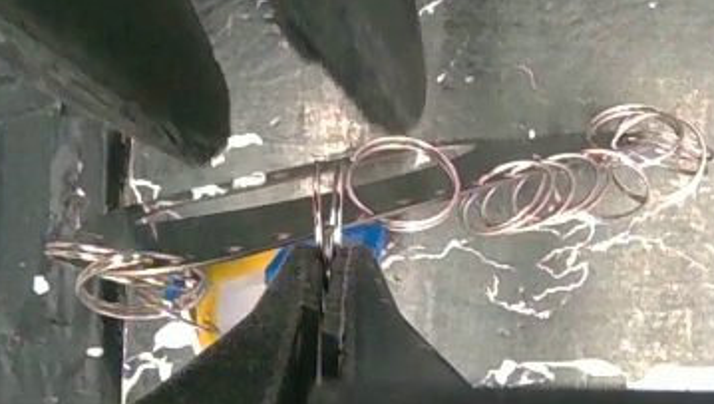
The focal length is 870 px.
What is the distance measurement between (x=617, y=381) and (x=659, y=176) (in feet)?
0.21

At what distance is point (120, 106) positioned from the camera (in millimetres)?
111

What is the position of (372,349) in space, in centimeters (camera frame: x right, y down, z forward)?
(0.2, 1.6, 9.6)

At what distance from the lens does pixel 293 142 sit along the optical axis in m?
0.28

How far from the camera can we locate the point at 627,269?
0.26m

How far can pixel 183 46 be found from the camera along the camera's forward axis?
0.12 metres

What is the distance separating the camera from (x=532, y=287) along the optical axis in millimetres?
264

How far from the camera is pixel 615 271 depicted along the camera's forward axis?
0.849 ft

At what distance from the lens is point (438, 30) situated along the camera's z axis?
0.865ft

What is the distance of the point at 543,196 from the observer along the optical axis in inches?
10.23

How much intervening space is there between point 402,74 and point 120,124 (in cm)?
3.8

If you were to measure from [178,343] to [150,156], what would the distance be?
0.06 meters

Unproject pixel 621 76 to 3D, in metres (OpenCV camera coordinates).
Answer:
(0.079, -0.037, 0.254)

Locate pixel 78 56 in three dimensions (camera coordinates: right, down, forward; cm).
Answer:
(-3.3, -1.7, 10.3)

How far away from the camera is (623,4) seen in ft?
0.83
